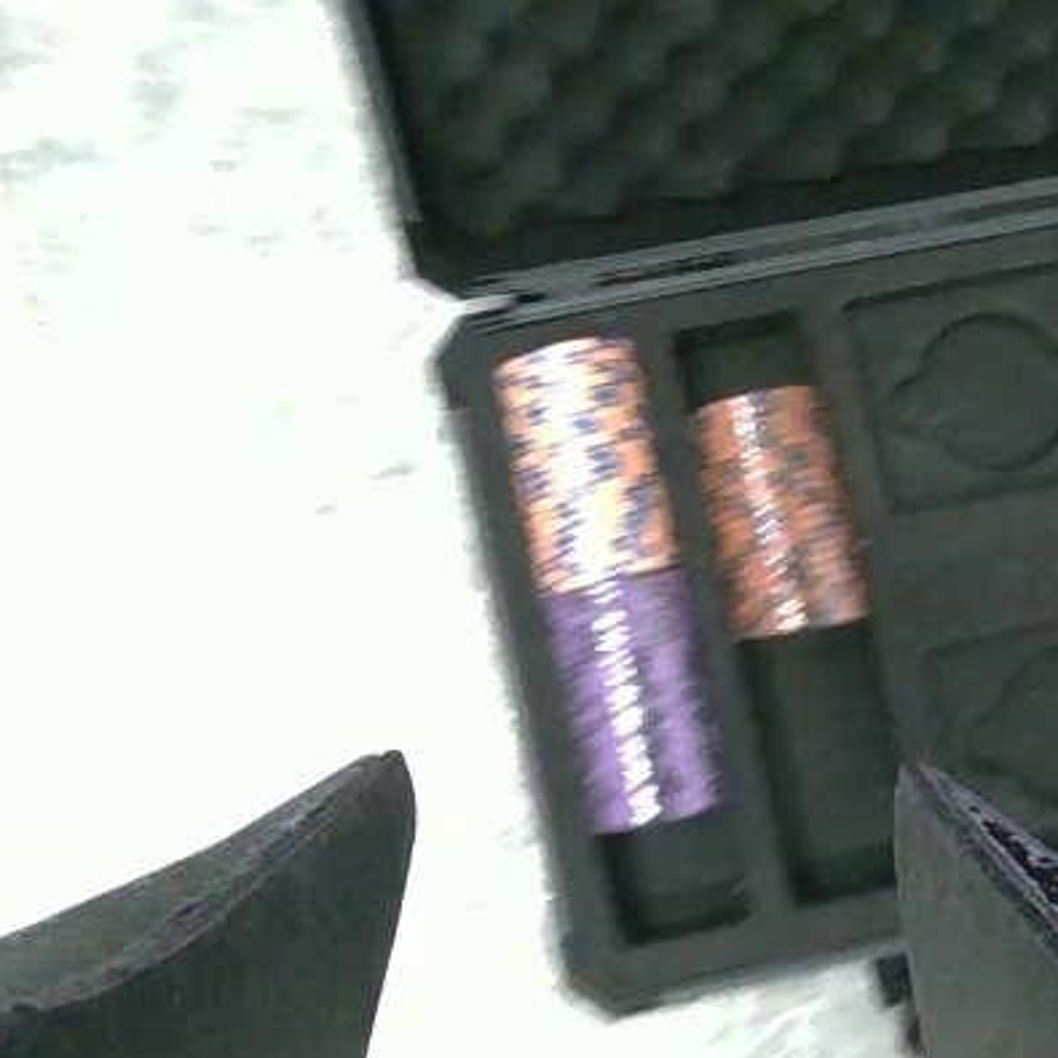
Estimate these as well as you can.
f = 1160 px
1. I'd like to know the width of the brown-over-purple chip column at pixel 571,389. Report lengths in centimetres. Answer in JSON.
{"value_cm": 3.9}
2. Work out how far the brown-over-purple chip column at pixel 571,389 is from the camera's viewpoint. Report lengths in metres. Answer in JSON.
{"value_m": 0.322}
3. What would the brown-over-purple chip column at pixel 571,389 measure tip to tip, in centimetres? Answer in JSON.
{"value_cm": 13.5}
